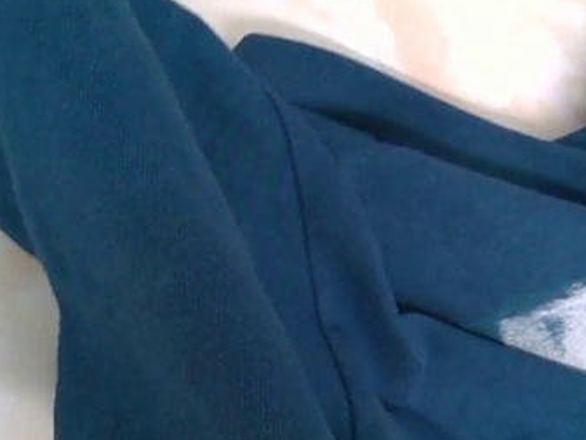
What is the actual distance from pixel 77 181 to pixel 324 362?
75 mm

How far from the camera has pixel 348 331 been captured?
0.180 meters

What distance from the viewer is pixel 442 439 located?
180 mm

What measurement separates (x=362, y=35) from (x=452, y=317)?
0.104m

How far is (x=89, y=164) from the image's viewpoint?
0.475 feet

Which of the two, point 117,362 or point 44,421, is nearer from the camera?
point 117,362

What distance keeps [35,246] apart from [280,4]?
0.392 ft

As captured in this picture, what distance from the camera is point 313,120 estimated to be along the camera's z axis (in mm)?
206

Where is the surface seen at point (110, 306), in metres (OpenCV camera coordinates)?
(-0.036, 0.017, 0.140)

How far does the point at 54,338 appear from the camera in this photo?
0.185 m

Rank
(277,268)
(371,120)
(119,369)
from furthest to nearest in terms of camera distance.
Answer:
(371,120) > (277,268) > (119,369)

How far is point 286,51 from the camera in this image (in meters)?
0.211

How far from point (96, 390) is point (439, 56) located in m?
0.166

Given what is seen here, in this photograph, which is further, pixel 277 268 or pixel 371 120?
pixel 371 120

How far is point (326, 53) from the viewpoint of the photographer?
212 millimetres

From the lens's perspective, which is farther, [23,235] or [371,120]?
[371,120]

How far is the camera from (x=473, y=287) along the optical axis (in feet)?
0.615

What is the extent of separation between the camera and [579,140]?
0.232 metres

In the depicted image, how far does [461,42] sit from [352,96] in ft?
0.212

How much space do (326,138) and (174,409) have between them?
0.323 ft

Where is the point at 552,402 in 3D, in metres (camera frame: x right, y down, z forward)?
(0.072, 0.051, 0.182)

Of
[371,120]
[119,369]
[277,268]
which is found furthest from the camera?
[371,120]

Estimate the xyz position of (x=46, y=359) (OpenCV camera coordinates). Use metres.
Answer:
(-0.064, 0.036, 0.183)
